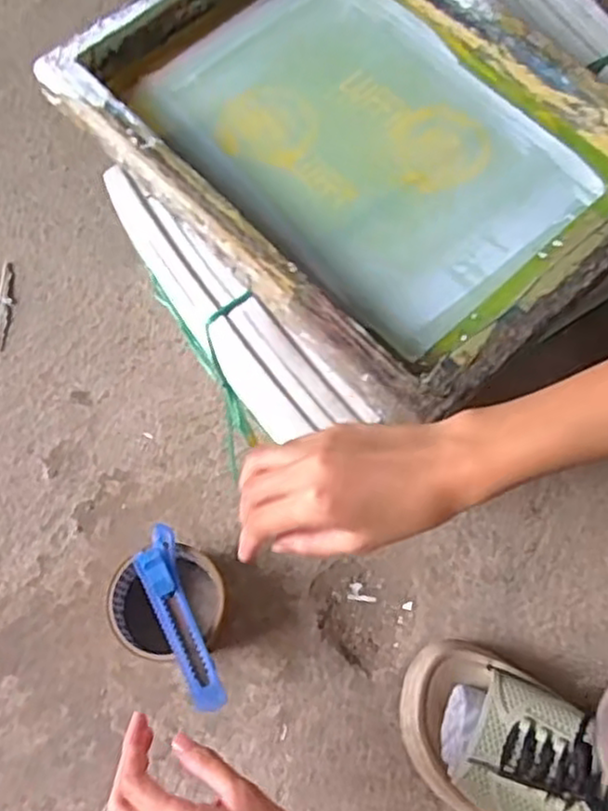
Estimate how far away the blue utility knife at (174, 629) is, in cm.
50.6
